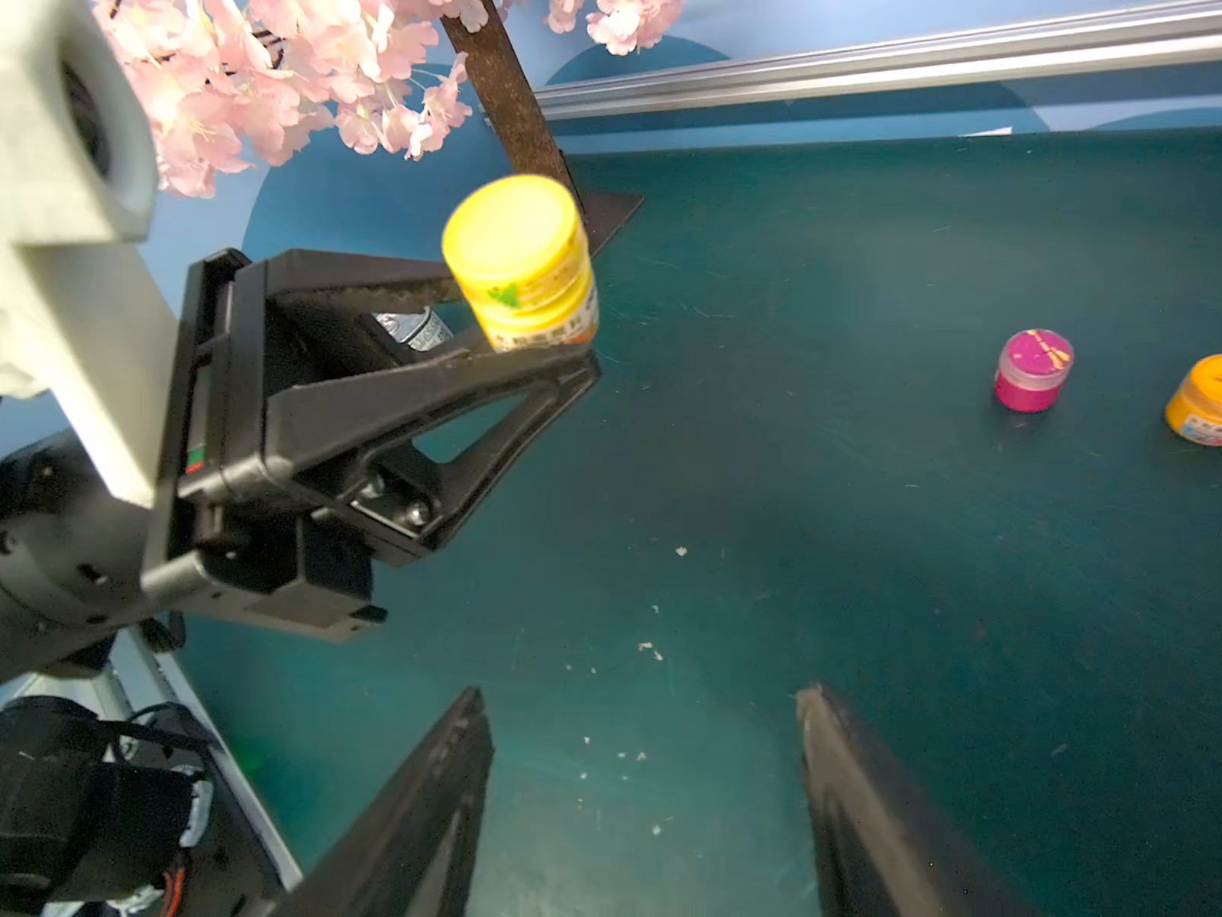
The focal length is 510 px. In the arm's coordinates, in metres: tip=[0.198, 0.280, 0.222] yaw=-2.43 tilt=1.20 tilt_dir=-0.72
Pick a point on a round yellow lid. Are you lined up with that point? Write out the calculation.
Round yellow lid: pixel (509, 231)
Going straight down, the gripper lands at: (783, 839)
Gap right in the image: about -0.016 m
Gap up in the image: about 0.087 m
Image right, in the arm's axes = (cos(yaw), sin(yaw)) = (cos(-2.43), sin(-2.43)) = (-0.757, -0.653)
Image up, in the arm's axes = (-sin(yaw), cos(yaw)) = (0.653, -0.757)
Move = gap right * image right + gap up * image up = -0.016 * (-0.757, -0.653) + 0.087 * (0.653, -0.757) = (0.069, -0.055) m
Target = tip + move = (0.198, 0.280) + (0.069, -0.055) = (0.267, 0.225) m
Distance to move = sqrt(0.069^2 + (-0.055)^2) = 0.088 m
Lined up (within 0.02 m)? 0.088 >= 0.02, so no
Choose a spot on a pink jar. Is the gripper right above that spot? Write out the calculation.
Pink jar: pixel (1033, 371)
Going straight down, the gripper lands at: (783, 839)
Gap right in the image: about 0.185 m
Gap up in the image: about 0.202 m
Image right, in the arm's axes = (cos(yaw), sin(yaw)) = (cos(-2.43), sin(-2.43)) = (-0.757, -0.653)
Image up, in the arm's axes = (-sin(yaw), cos(yaw)) = (0.653, -0.757)
Move = gap right * image right + gap up * image up = 0.185 * (-0.757, -0.653) + 0.202 * (0.653, -0.757) = (-0.008, -0.274) m
Target = tip + move = (0.198, 0.280) + (-0.008, -0.274) = (0.190, 0.006) m
Distance to move = sqrt((-0.008)^2 + (-0.274)^2) = 0.274 m
Lined up (within 0.02 m)? 0.274 >= 0.02, so no
